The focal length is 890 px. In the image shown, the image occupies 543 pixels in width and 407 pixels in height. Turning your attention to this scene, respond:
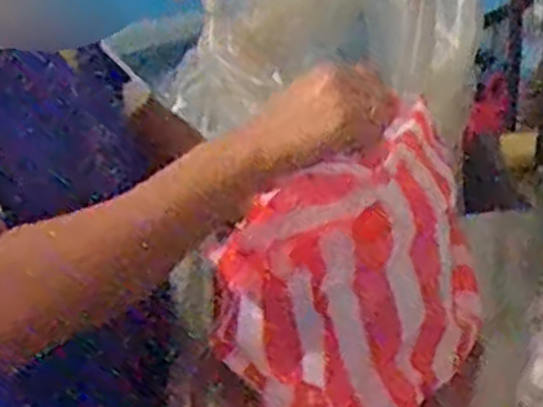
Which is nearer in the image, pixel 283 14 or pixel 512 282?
pixel 283 14

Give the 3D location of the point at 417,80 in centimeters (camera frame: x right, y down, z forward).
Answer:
(19.3, -16.2, 117.3)

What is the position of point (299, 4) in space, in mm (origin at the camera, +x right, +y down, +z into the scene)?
(42, -274, 1260)

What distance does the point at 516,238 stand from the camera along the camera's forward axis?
141.3cm

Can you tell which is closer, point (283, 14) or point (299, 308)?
point (299, 308)

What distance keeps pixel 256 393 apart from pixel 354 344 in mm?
100

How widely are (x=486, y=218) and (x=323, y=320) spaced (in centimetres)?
70.6

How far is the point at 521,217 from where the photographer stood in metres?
1.406

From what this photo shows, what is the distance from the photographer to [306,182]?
724mm

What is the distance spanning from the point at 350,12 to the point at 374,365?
1.974ft

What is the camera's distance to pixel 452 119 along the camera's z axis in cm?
118.3

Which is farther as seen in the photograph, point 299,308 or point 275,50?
point 275,50

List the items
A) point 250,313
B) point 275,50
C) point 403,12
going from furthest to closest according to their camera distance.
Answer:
1. point 275,50
2. point 403,12
3. point 250,313

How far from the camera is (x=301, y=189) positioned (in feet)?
2.386

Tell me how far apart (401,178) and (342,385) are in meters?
0.201

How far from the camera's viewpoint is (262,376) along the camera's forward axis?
2.631 feet

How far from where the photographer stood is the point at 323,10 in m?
1.253

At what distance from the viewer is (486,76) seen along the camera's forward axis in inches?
52.22

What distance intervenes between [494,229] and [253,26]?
0.500 m

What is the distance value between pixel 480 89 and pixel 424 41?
0.202 m

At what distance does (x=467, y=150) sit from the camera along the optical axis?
1360mm

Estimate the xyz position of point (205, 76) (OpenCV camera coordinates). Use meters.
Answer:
(-0.094, -0.185, 1.355)

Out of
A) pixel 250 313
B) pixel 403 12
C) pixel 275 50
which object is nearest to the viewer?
pixel 250 313
